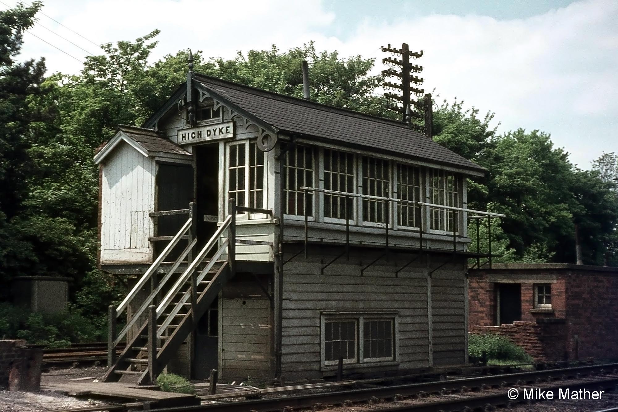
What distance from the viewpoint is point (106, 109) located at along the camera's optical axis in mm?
31812

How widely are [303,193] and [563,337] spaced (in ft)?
36.1

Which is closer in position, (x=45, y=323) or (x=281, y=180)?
(x=281, y=180)

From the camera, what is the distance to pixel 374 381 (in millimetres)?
14664

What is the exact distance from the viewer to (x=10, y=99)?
26.0 meters

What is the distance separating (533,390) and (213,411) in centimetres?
654

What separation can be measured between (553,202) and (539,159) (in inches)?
129

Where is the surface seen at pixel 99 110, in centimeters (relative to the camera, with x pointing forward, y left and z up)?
(3169, 876, 400)

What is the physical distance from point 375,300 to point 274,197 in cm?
374

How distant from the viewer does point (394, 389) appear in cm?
1287

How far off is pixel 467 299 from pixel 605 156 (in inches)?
2191

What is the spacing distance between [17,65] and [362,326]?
57.3 feet

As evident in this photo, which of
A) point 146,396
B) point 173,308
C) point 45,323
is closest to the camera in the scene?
point 146,396

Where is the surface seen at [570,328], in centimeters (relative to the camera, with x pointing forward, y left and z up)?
(2209, -763, -357)

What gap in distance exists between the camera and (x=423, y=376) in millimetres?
16141

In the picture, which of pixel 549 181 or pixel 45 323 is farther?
pixel 549 181

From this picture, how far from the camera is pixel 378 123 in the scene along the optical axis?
20.6 metres

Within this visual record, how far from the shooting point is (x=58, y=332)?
22141mm

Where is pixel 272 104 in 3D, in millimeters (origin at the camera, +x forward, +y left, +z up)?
(16719, 803, 2234)

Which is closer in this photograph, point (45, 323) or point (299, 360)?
point (299, 360)

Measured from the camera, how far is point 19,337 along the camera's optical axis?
67.4 ft

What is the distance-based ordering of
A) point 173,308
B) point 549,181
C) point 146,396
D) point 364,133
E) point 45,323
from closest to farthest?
point 146,396 → point 173,308 → point 364,133 → point 45,323 → point 549,181

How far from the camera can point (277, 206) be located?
14.5 metres
